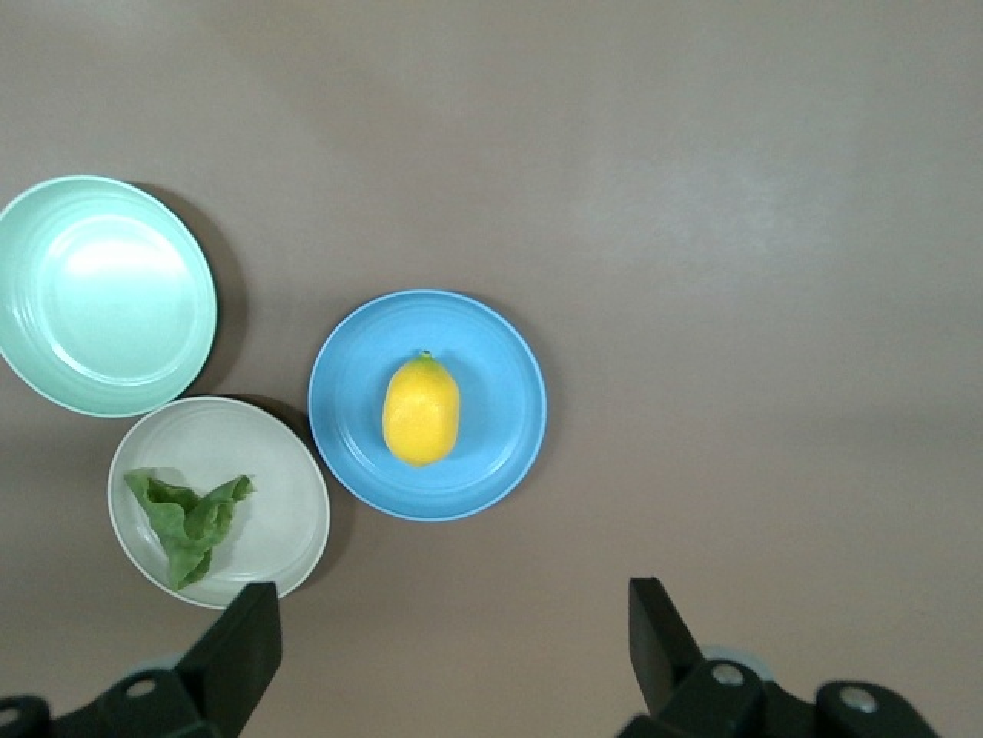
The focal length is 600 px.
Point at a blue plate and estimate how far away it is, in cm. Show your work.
Position in the image: (486, 354)
Edge pixels: (309, 405), (546, 405)
Size in the image = 546 - 309 = 237 px
Physical size: about 19.9 cm
Depth = focal length * physical size / size in the image = 600 * 19.9 / 237 = 50.4 cm
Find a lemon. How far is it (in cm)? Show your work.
Position in the image: (421, 411)
Edge pixels: (420, 352), (420, 466)
Size in the image = 466 - 352 = 114 px
Physical size: about 9.2 cm
Depth = focal length * physical size / size in the image = 600 * 9.2 / 114 = 48.4 cm
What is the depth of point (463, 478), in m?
0.522
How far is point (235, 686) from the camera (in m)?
0.123
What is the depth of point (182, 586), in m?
0.535
